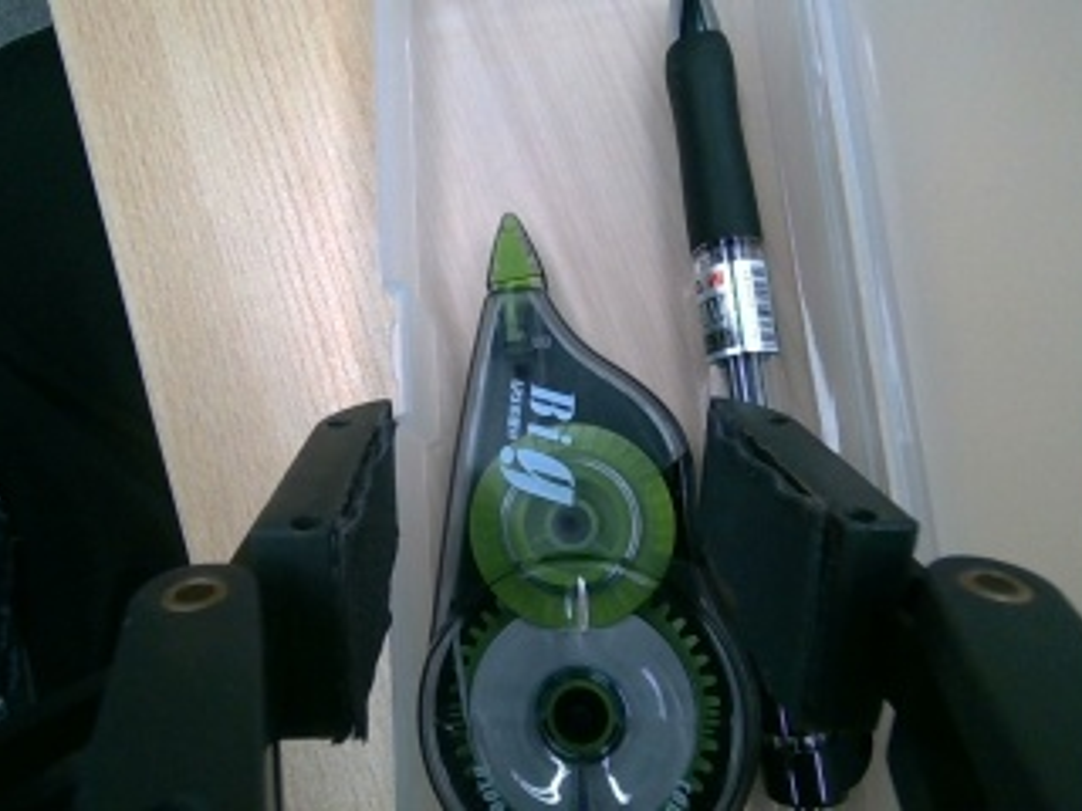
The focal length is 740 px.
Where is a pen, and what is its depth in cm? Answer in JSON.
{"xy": [721, 211], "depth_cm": 12.1}
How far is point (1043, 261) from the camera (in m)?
0.123
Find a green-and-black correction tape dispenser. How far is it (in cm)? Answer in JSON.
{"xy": [586, 694], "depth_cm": 8.8}
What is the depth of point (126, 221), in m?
0.148
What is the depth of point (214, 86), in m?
0.151
